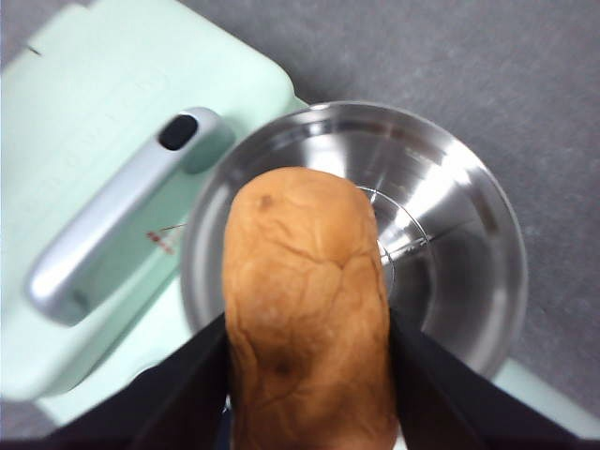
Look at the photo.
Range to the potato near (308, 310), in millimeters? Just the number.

103

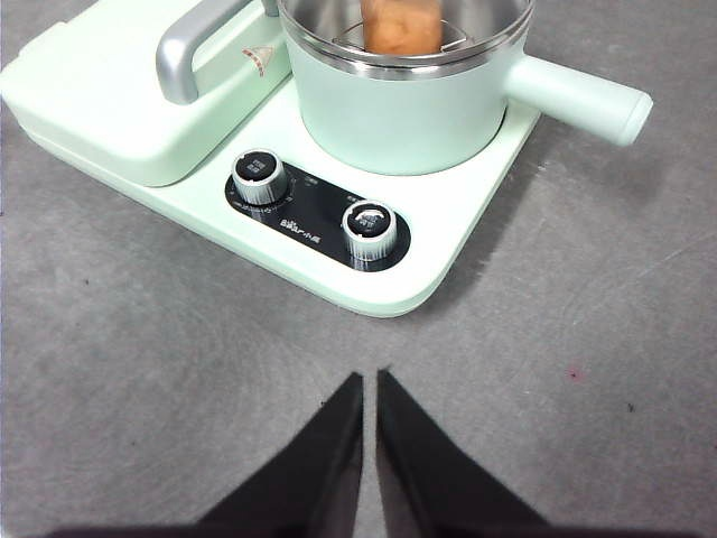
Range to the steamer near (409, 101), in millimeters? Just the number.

291

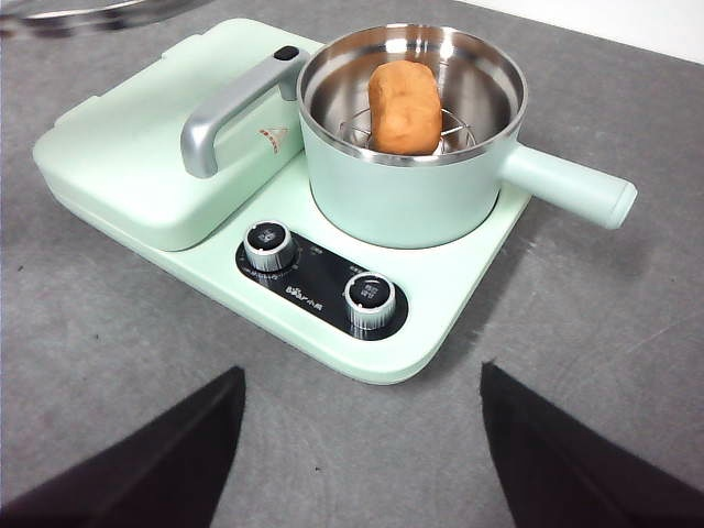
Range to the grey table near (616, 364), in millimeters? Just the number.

364

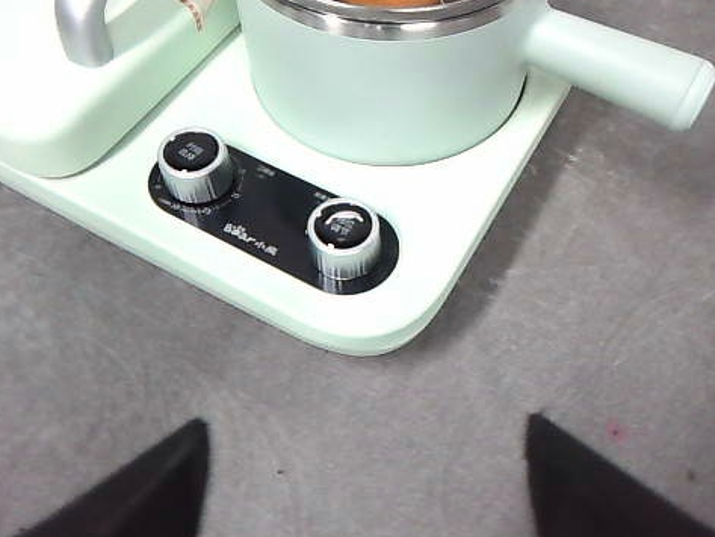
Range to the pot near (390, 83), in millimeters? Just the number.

302

